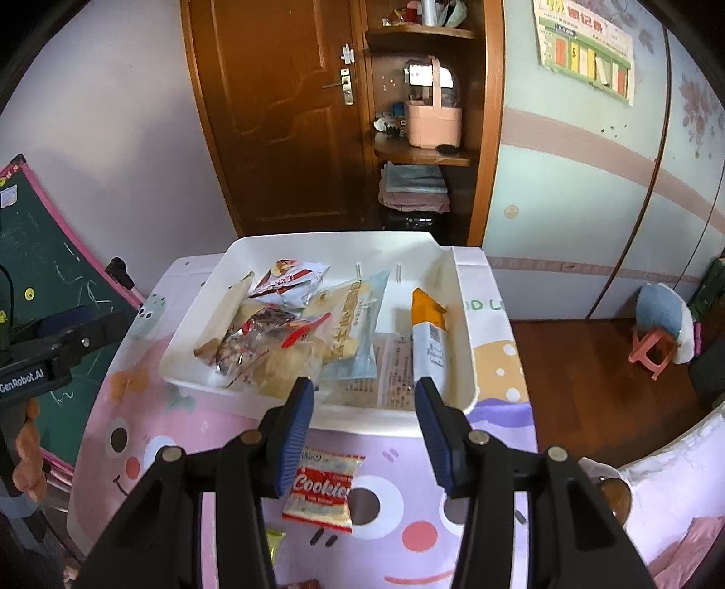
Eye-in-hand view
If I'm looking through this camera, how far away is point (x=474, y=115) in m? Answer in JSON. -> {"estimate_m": 0.592}
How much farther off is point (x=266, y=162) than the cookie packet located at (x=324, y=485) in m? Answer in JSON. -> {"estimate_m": 1.056}
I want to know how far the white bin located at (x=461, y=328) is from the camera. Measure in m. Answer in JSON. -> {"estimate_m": 0.257}
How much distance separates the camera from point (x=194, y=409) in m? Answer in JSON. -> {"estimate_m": 0.293}
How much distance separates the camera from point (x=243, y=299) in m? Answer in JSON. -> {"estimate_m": 0.321}
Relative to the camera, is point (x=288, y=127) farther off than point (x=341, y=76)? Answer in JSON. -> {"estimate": true}
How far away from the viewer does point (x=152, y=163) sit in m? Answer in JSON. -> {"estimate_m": 0.806}
